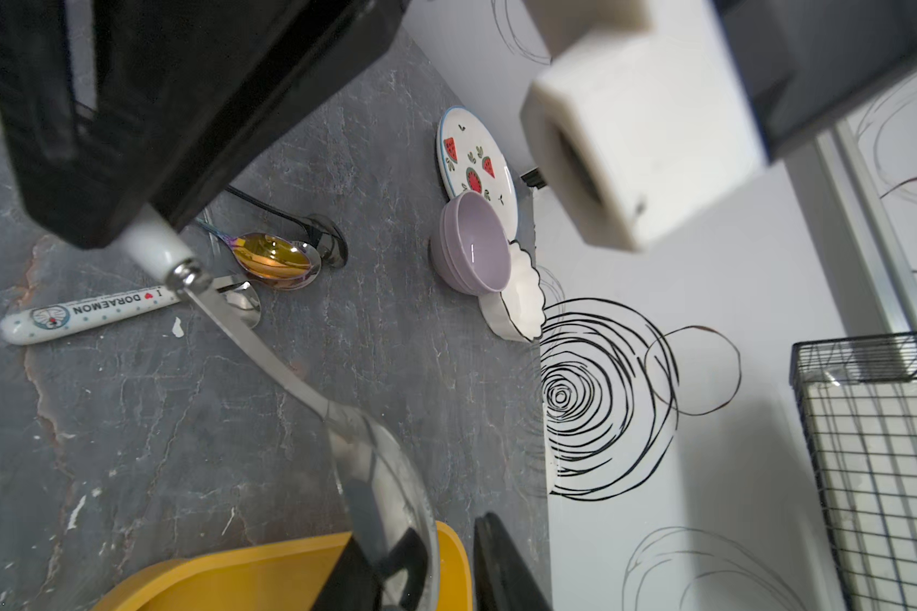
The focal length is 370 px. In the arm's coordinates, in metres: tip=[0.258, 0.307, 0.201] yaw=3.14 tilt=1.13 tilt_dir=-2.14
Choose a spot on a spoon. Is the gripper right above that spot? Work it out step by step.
Spoon: pixel (275, 259)
Going straight down, the gripper lands at: (432, 532)
Gap right in the picture ≈ 0.016 m, after correcting for the viewing angle (in raw pixels, the point is left of the landing spot)
Gap up in the picture ≈ 0.155 m
Picture right, in the arm's axes = (cos(yaw), sin(yaw)) = (cos(3.14), sin(3.14)) = (-1.000, 0.002)
Picture up, in the arm's axes = (-sin(yaw), cos(yaw)) = (-0.002, -1.000)
Move = gap right × picture right + gap up × picture up = 0.016 × (-1.000, 0.002) + 0.155 × (-0.002, -1.000) = (-0.016, -0.155) m
New position = tip + move = (0.258, 0.307) + (-0.016, -0.155) = (0.242, 0.152) m
Distance to move = √((-0.016)² + (-0.155)²) = 0.156 m
Lined up (within 0.02 m)? 0.156 ≥ 0.02, so no
